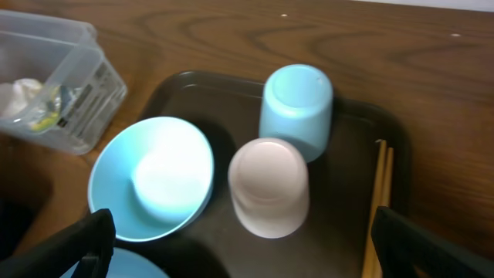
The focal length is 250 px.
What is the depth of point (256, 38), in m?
0.364
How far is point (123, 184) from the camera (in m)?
0.267
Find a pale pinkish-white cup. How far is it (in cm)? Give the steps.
Location: (268, 176)
Edge pixels: (230, 190), (307, 186)
Size in the image = sqrt((307 - 230)**2 + (190 - 186)**2) = 77 px
Actual size ~ 5.4 cm
Depth = focal length * actual size / size in the image = 250 * 5.4 / 77 = 17.5 cm
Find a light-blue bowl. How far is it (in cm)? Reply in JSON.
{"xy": [151, 177], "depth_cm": 27.8}
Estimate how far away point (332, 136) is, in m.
0.276
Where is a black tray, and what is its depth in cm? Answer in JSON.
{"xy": [213, 249], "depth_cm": 23.8}
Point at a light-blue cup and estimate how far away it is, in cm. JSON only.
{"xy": [297, 96], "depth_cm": 20.6}
